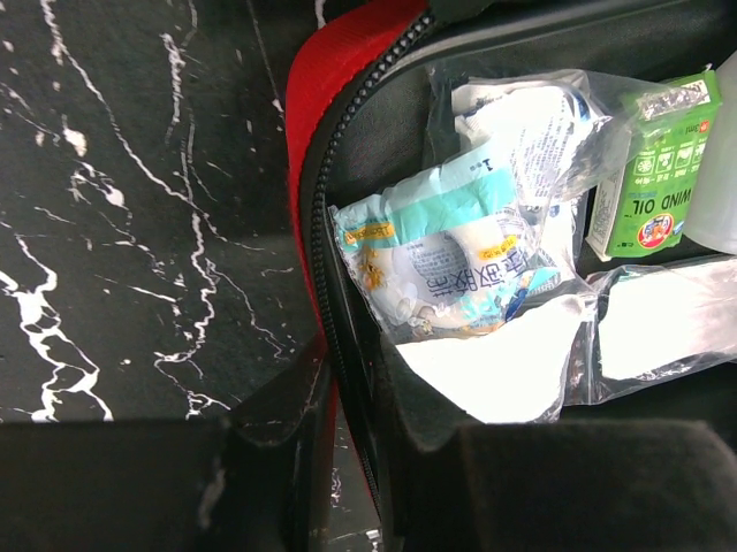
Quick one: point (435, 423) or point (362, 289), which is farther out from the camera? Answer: Point (362, 289)
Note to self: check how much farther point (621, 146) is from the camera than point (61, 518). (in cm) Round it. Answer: 13 centimetres
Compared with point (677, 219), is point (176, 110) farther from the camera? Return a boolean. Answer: False
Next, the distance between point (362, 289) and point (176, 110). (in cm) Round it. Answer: 9 centimetres
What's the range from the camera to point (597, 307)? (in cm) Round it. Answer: 21 centimetres
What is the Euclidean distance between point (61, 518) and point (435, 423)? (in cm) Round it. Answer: 5 centimetres
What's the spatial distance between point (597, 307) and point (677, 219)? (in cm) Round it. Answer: 5 centimetres
